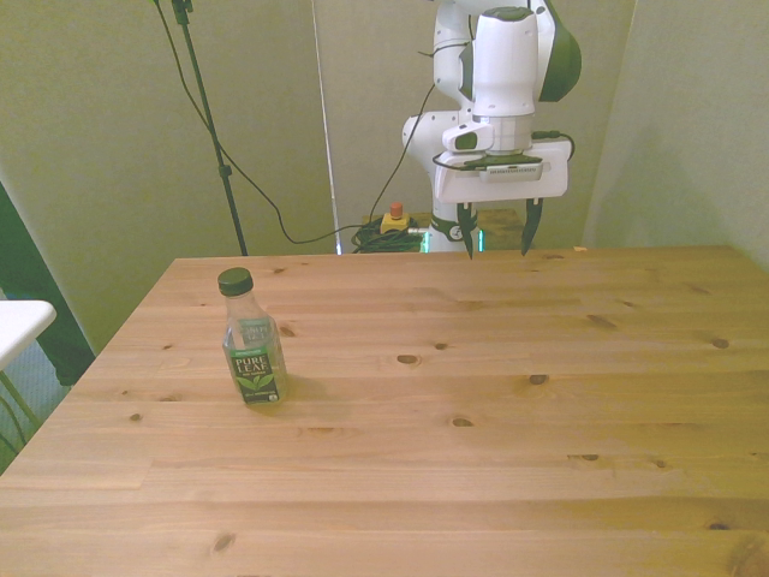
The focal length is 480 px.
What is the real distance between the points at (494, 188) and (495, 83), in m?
0.15
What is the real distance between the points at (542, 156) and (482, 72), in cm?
14.9
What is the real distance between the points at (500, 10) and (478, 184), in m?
0.23
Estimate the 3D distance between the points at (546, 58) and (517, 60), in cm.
10.6
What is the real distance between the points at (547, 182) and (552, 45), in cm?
19.4
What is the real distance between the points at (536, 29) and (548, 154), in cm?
16.4
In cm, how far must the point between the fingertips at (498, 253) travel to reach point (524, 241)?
4.6
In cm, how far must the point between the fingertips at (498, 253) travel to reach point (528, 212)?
8.2
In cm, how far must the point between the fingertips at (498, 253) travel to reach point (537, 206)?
9.7
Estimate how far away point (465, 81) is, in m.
0.69
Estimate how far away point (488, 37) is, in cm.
61.2
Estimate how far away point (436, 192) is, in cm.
71.5
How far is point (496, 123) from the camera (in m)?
0.65
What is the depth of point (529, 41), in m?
0.61
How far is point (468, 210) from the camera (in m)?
0.73
